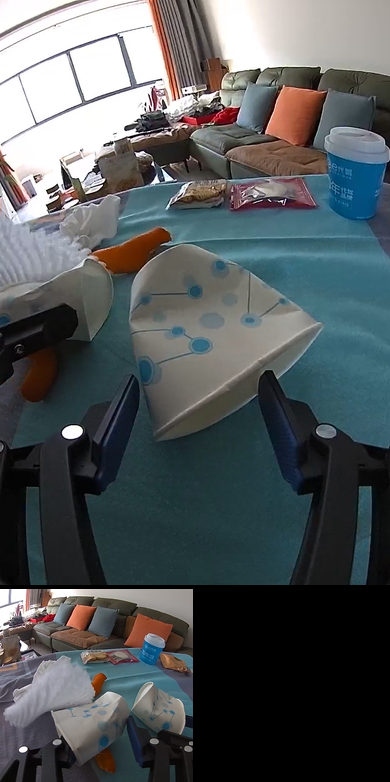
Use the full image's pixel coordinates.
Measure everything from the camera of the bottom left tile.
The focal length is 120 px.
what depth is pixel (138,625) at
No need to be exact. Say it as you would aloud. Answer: One hundred twelve centimetres
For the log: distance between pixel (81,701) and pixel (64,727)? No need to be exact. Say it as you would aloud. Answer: Six centimetres
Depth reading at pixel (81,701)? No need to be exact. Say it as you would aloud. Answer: Fifteen centimetres
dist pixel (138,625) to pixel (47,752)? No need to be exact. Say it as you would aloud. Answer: One hundred thirty-six centimetres
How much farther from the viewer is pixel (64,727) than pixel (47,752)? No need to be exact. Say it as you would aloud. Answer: Two centimetres
